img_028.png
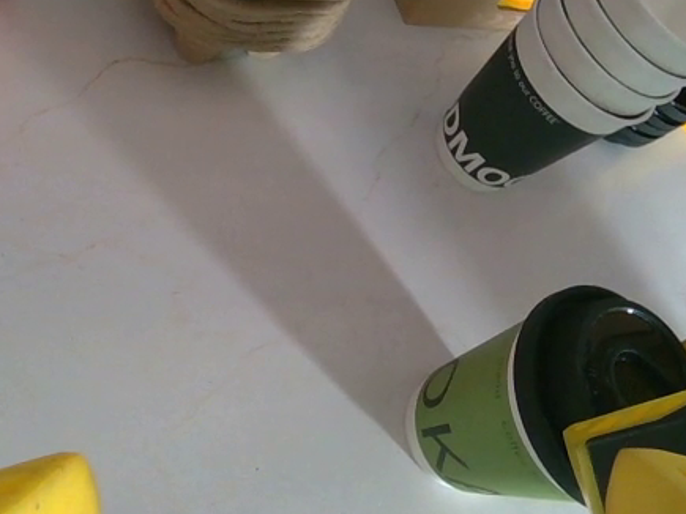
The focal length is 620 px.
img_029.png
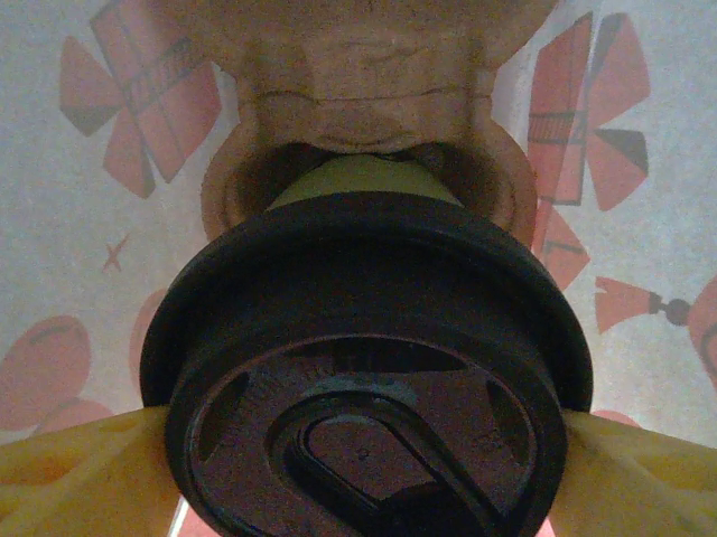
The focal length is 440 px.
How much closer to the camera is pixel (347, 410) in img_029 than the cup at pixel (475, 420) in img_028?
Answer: 18.1 centimetres.
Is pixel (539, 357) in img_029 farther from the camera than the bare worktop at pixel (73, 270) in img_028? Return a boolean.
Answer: False
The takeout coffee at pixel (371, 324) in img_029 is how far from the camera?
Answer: ~6.3 centimetres.
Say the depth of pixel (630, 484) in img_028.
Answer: ~8.8 centimetres.
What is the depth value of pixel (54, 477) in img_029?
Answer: ~7.0 centimetres.
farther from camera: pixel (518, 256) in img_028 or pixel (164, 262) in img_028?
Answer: Pixel (518, 256) in img_028.
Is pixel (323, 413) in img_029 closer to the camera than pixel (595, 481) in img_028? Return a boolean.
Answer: True
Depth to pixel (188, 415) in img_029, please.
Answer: ~7.3 centimetres.
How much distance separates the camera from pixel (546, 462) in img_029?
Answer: ~7.7 centimetres.
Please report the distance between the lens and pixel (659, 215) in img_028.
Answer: ~48.7 centimetres.
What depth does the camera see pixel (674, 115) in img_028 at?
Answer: ~44.3 centimetres.
